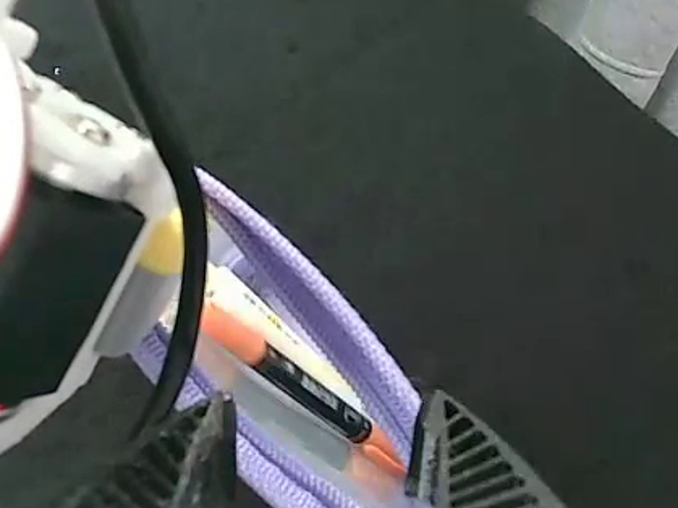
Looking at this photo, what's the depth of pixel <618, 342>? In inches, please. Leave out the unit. 14.6
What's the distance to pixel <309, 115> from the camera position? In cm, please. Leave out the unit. 38.9
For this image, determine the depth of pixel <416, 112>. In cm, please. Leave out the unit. 39.9
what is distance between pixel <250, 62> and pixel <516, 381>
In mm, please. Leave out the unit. 215
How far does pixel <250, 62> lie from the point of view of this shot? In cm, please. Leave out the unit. 39.6
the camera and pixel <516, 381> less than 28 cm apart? no
